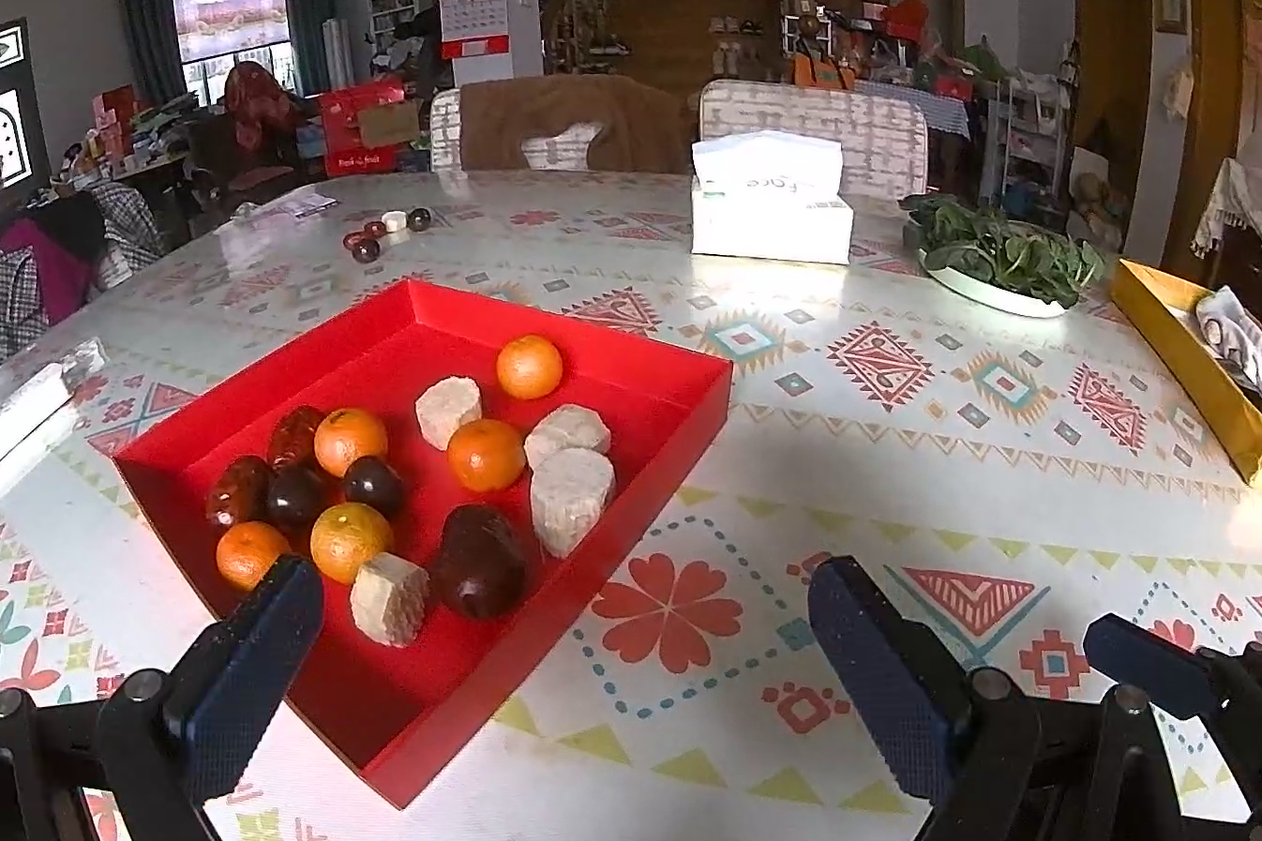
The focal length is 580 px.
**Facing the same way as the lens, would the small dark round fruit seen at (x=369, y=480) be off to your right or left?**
left

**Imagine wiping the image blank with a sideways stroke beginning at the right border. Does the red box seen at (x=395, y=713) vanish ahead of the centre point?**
no

